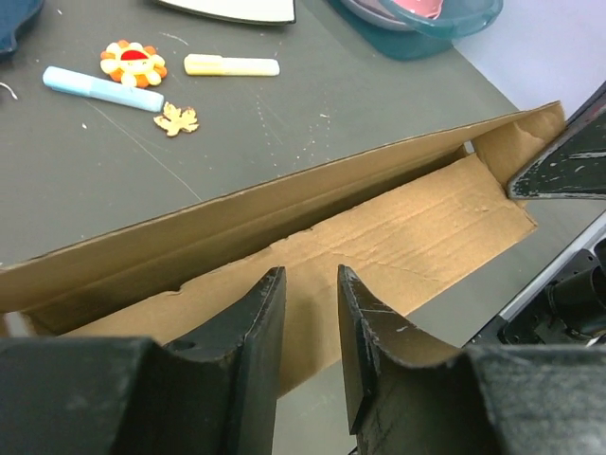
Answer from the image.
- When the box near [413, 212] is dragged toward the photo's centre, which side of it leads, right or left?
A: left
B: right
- A
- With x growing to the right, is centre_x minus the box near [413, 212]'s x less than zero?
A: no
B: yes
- B
